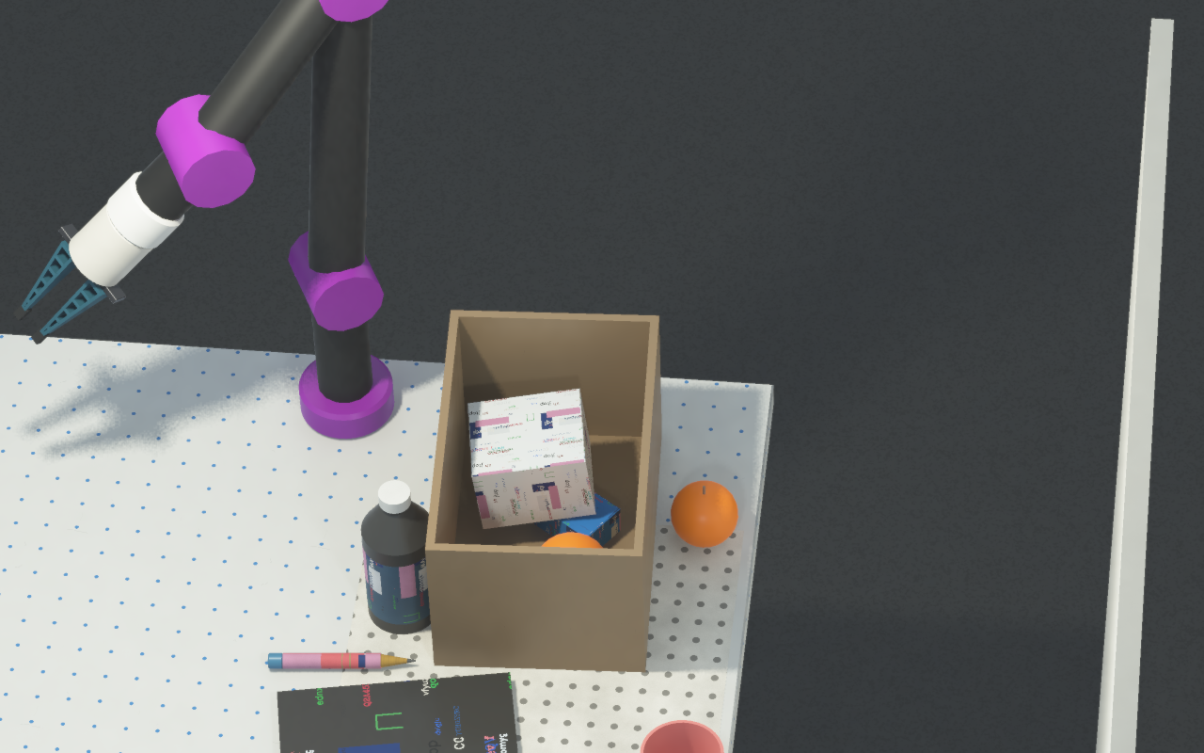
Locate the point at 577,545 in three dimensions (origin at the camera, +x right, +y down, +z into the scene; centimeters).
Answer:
(-2.3, 15.9, 485.5)

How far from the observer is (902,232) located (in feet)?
20.247

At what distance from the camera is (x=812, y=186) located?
6226 millimetres

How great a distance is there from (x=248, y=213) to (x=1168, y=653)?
126.8cm

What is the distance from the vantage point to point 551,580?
4.762 meters

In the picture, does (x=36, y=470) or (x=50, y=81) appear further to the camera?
(x=50, y=81)

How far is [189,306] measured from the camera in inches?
240.93

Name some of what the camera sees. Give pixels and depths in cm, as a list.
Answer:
- marker [333, 661]: 485.7 cm

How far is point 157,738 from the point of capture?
15.805ft

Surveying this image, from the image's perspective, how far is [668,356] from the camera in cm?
604.8

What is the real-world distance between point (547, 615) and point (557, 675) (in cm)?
8.1

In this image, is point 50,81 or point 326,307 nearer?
point 326,307

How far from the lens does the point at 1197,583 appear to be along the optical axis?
579.8 centimetres

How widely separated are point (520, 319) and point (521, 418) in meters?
0.095

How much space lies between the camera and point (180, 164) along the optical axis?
467.3 cm

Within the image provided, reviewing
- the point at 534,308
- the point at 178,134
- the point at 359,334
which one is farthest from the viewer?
the point at 534,308

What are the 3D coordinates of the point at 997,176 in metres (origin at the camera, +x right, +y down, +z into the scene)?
(0.478, -0.242, 6.230)

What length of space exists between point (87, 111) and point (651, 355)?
5.342 feet
